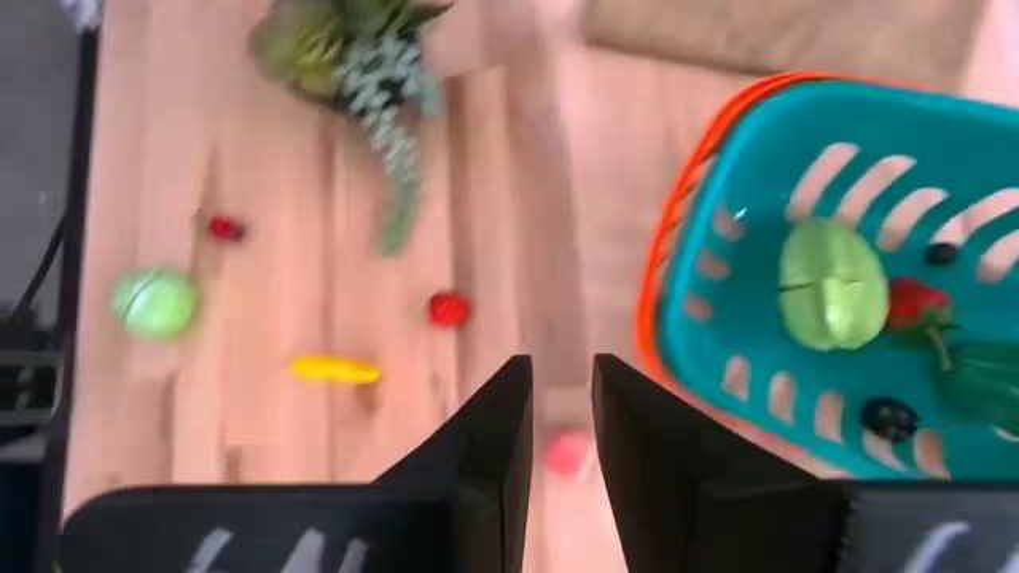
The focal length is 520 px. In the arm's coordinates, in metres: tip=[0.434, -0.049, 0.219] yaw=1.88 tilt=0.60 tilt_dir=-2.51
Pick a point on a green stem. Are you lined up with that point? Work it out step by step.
Green stem: at (932, 331)
Going straight down, the gripper lands at: (612, 389)
Offset right in the picture ≈ 0.166 m
Offset up in the picture ≈ 0.029 m
Picture right, in the arm's axes = (cos(yaw), sin(yaw)) = (cos(1.88), sin(1.88)) = (-0.304, 0.953)
Picture up, in the arm's axes = (-sin(yaw), cos(yaw)) = (-0.953, -0.304)
Move = offset right × picture right + offset up × picture up = 0.166 × (-0.304, 0.953) + 0.029 × (-0.953, -0.304) = (-0.078, 0.149) m
Goal = tip + move = (0.434, -0.049) + (-0.078, 0.149) = (0.356, 0.100) m
Distance to move = √((-0.078)² + 0.149²) = 0.168 m
Lined up (within 0.02 m)? 0.168 ≥ 0.02, so no
